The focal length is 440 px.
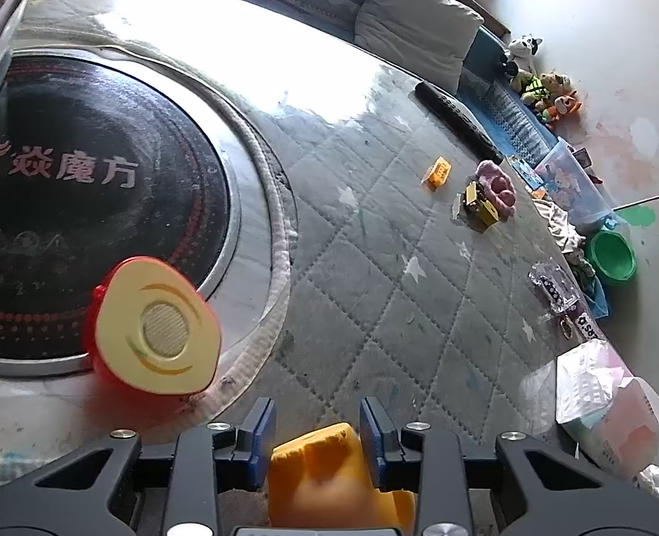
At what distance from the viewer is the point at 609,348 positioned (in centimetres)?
32.4

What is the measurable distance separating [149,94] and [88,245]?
14.0 cm

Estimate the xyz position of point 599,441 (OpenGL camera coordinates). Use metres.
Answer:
(0.227, -0.138, -0.293)

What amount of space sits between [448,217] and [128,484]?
36.8 cm

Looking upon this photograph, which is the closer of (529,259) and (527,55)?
(529,259)

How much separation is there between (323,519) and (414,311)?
185 mm

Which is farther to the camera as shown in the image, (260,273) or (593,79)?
(593,79)

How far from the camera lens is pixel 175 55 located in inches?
12.26

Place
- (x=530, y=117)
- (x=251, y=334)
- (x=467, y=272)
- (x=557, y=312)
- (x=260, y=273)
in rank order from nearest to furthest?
(x=251, y=334) < (x=260, y=273) < (x=467, y=272) < (x=557, y=312) < (x=530, y=117)

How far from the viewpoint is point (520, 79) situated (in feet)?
6.634

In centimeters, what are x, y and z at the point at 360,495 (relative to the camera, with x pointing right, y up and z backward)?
(1.0, -7.0, -12.3)

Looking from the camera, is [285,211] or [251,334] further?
[285,211]

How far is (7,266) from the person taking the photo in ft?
0.506

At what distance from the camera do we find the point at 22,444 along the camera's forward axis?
0.119 m

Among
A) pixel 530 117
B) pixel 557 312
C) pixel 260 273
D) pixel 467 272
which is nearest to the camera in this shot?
pixel 260 273

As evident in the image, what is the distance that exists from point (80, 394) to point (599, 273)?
6.173 feet

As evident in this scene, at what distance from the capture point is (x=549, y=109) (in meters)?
1.936

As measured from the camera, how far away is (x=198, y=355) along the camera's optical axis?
6.47 inches

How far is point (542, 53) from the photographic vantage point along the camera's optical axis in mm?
2060

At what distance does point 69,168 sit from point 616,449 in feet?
1.486

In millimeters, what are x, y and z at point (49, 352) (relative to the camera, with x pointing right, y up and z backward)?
(-112, -32, -147)

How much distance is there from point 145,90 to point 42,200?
0.414 ft

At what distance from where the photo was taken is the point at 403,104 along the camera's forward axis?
51.3 centimetres
